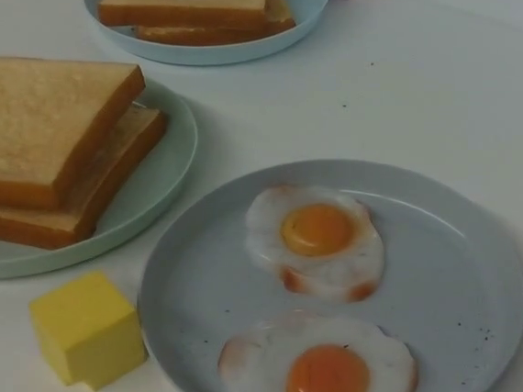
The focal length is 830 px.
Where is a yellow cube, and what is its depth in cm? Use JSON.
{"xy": [83, 315], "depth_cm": 36.4}
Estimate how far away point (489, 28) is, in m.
0.659
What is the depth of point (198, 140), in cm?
52.7
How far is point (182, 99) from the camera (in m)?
0.530
